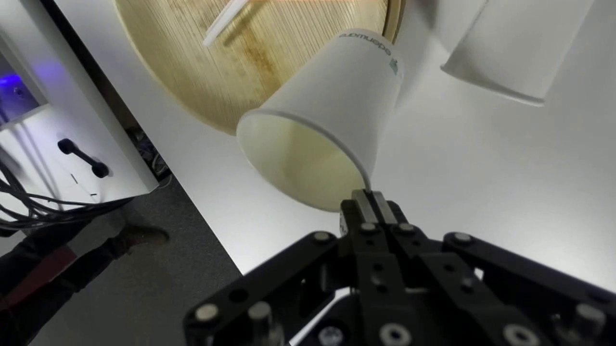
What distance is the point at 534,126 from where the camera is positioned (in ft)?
0.965

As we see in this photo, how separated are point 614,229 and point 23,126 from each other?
0.789 m

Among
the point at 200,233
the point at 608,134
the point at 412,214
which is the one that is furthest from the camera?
the point at 200,233

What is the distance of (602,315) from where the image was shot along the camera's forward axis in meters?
0.082

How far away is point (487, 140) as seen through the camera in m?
0.315

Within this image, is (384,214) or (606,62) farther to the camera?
(606,62)

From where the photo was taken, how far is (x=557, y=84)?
0.272 metres

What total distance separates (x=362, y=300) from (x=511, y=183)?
315 mm

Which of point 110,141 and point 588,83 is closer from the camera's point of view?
point 588,83

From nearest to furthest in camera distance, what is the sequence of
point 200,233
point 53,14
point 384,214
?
point 384,214
point 53,14
point 200,233

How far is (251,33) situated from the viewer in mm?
312

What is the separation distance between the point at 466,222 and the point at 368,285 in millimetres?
331

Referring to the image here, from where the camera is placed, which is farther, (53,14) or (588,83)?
(53,14)

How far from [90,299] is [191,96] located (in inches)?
115.33

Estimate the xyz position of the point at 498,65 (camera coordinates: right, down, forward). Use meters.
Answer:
(0.164, -0.090, 0.277)

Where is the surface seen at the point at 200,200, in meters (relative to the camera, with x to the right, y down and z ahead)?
(-0.158, 0.043, 0.509)

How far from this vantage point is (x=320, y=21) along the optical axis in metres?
0.289

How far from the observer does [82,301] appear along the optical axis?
8.625 feet

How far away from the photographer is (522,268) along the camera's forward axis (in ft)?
0.333

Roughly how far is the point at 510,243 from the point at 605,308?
323 mm

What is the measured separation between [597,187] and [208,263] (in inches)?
76.91

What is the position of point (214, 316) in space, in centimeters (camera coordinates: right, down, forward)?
(-2.2, 3.6, 8.3)

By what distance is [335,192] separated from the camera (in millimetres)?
198
